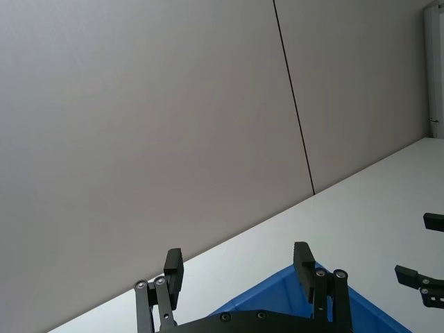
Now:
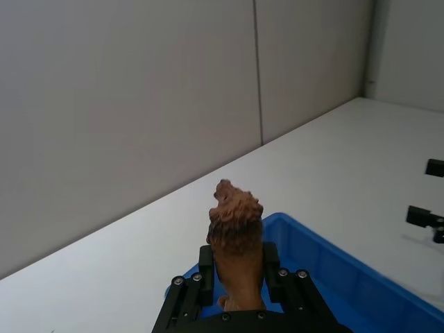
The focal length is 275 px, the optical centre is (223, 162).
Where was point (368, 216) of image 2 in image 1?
[419, 266]
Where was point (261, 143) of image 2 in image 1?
[313, 193]
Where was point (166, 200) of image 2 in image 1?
[218, 248]
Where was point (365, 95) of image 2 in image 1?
[432, 134]
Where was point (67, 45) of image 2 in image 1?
[138, 130]
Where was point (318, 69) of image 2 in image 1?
[366, 116]
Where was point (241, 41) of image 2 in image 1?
[278, 105]
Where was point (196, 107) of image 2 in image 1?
[242, 164]
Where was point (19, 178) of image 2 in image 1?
[105, 228]
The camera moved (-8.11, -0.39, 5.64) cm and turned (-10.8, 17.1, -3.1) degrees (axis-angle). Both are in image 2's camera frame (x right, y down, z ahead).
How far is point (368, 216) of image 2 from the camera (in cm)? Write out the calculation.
In image 1: (419, 266)
Lens distortion: small
With the camera's turn undone = (419, 266) rotated by (10.8, -17.1, 3.1) degrees = (305, 206)
Disparity in x = 305 - 368 = -63 px
Pixels from centre = 305 - 223 = 82 px
Depth = (focal length · move right - pixels from centre · move ahead) / disparity = (275 · (-8.11) - 82 · 5.64) / (-63) = (-2230.25 - 462.48) / (-63) = -2692.73 / (-63) = 42.7 cm
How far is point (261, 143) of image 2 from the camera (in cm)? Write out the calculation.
In image 1: (313, 193)
Lens distortion: small
With the camera's turn undone = (313, 193) rotated by (10.8, -17.1, 3.1) degrees = (227, 143)
Disparity in x = 227 - 261 = -34 px
Pixels from centre = 227 - 223 = 4 px
Depth = (focal length · move right - pixels from centre · move ahead) / disparity = (275 · (-8.11) - 4 · 5.64) / (-34) = (-2230.25 - 22.56) / (-34) = -2252.81 / (-34) = 66.3 cm
